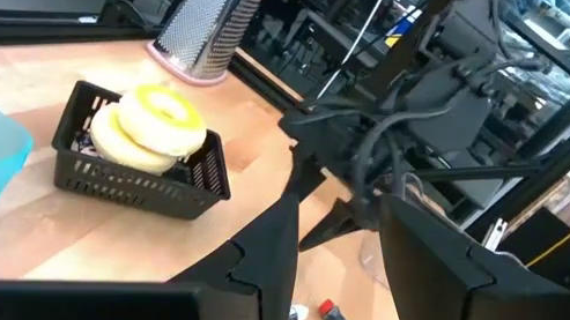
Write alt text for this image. A wrist-camera view of a wooden table with round bread-like items in a black basket, a metal grater behind it and a black robot arm opposite.
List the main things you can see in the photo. basket, bagel-like rings, metal grater, robot arm, gripper fingers, wooden table
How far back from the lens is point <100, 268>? 0.302 m
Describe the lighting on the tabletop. bright, partly washed out
